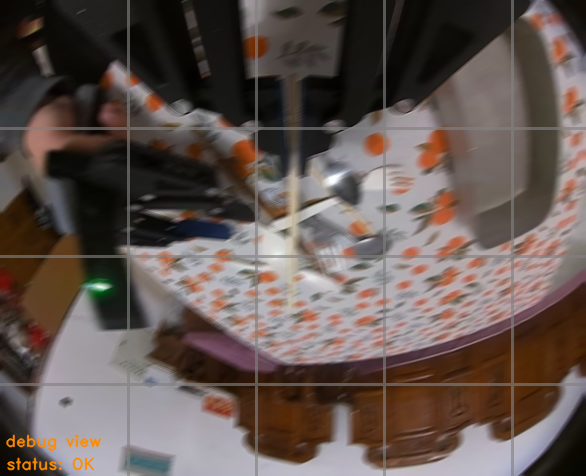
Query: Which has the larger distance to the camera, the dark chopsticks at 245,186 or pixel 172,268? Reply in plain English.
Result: Comparing how far the dark chopsticks at 245,186 and pixel 172,268 are from the camera, the farther is pixel 172,268.
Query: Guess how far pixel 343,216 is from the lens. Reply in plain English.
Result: The depth of pixel 343,216 is 0.237 m.
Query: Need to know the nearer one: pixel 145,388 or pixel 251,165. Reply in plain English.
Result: Between pixel 145,388 and pixel 251,165, the one that comes first in depth is pixel 251,165.
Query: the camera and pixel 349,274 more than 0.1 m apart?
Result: yes
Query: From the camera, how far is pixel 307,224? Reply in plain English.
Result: The range from the camera to pixel 307,224 is 0.250 m.
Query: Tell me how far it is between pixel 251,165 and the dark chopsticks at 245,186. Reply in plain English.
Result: Going straight from pixel 251,165 to the dark chopsticks at 245,186 covers 0.025 m.
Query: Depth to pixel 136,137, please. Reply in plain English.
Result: Pixel 136,137 appears at a camera distance of 0.199 m.
